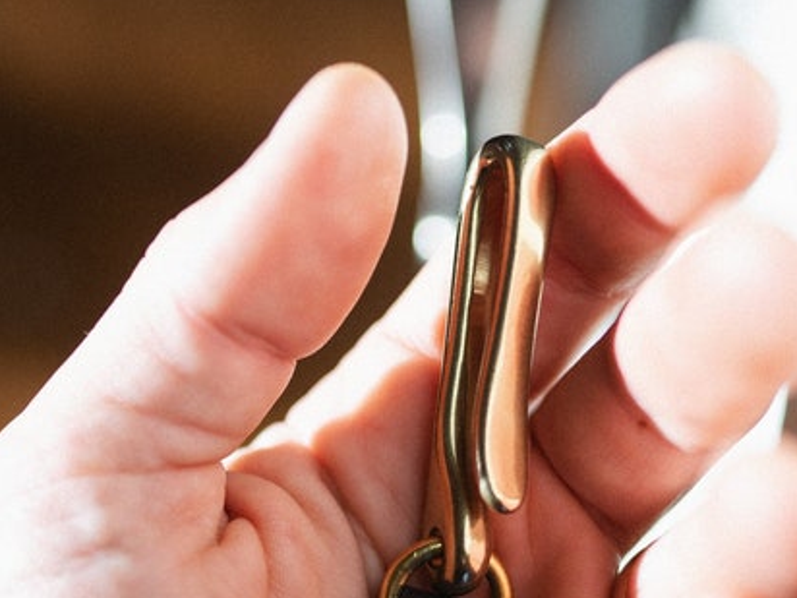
- How far away does the brass hardware seen at column 488, row 357 sit from the point where this was shot in centimeters? Round it. Digits only.
= 28
- Point column 565, row 490 and point column 223, row 285: which is further from the camera?
= point column 565, row 490
- how far away is point column 577, row 314 from the camera in this shot
Answer in centimeters. Round it. Digits only.
= 31
